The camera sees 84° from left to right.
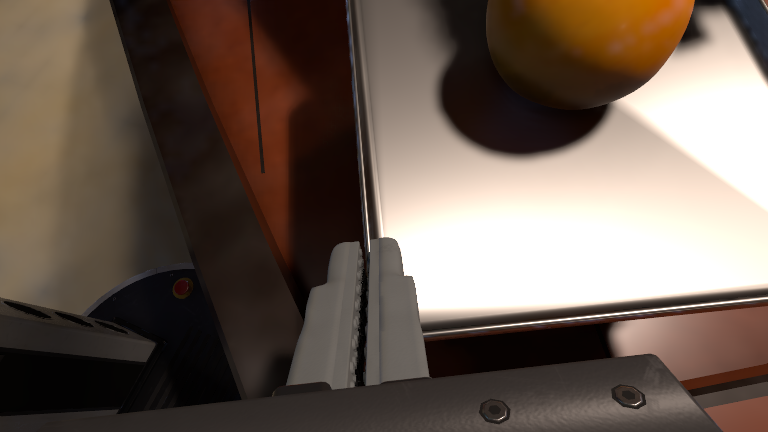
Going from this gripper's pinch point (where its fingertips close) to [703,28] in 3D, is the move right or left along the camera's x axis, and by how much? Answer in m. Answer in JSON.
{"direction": "right", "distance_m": 0.166}

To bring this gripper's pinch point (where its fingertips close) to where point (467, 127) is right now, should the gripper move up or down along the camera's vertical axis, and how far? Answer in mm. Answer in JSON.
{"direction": "up", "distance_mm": 60}

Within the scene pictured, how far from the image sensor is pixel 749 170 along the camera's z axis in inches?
7.20

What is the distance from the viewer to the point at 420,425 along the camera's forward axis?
0.066m

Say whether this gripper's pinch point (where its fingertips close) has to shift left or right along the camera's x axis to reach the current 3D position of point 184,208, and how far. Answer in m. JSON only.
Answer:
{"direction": "left", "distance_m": 0.145}

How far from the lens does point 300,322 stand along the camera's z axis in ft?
0.903

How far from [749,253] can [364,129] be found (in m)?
0.168

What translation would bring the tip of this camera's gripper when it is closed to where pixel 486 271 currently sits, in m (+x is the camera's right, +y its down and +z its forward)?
(0.048, 0.005, 0.011)

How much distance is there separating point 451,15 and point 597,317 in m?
0.168

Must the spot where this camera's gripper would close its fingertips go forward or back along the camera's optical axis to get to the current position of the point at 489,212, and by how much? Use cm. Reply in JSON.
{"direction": "forward", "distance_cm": 2.0}

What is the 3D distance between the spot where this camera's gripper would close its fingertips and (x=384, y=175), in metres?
0.048

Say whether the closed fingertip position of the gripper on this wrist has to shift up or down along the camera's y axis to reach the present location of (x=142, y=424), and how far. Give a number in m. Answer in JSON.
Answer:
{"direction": "down", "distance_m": 0.018}

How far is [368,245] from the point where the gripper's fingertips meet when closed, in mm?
9

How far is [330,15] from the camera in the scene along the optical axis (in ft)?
1.382

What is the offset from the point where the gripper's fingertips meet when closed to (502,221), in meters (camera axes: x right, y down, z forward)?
(0.057, -0.016, 0.018)

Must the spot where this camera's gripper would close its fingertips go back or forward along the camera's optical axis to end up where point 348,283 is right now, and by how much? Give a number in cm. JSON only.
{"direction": "back", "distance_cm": 3.1}

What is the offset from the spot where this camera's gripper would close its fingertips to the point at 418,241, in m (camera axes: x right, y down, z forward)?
(0.021, -0.007, 0.018)

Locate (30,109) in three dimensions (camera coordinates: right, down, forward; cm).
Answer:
(-128.8, -38.8, 155.0)

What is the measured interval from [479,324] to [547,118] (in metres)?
0.103

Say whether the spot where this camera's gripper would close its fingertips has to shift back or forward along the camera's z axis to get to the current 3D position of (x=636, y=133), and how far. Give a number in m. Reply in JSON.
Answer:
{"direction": "forward", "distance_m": 0.030}
